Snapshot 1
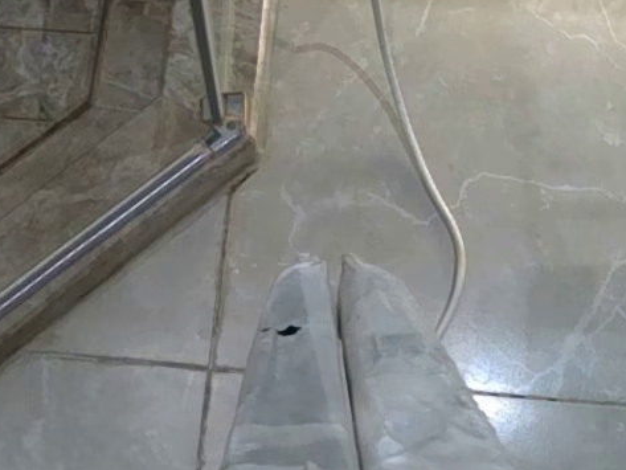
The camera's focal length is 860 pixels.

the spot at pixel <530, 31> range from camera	74.1 centimeters.
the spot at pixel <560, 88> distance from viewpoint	72.4 centimeters.
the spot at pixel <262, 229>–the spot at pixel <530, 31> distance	28.1 centimeters.
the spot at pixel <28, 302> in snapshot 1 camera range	60.4 centimeters.
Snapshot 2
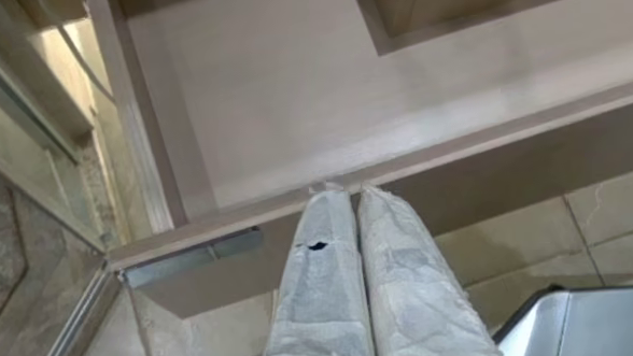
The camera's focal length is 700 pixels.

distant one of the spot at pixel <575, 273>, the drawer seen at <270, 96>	The spot at pixel <575, 273>.
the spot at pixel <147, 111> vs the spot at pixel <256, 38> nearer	The spot at pixel <147, 111>.
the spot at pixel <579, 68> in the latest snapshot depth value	72.0 centimeters.
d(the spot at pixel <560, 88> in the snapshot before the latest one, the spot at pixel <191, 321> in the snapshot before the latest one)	35.3 centimeters.
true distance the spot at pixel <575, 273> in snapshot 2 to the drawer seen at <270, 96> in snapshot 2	47.7 centimeters.
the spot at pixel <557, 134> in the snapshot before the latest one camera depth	70.9 centimeters.
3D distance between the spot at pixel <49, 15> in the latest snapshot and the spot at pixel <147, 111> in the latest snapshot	24.3 centimeters.
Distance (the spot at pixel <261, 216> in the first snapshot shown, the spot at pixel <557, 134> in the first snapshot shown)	24.6 centimeters.
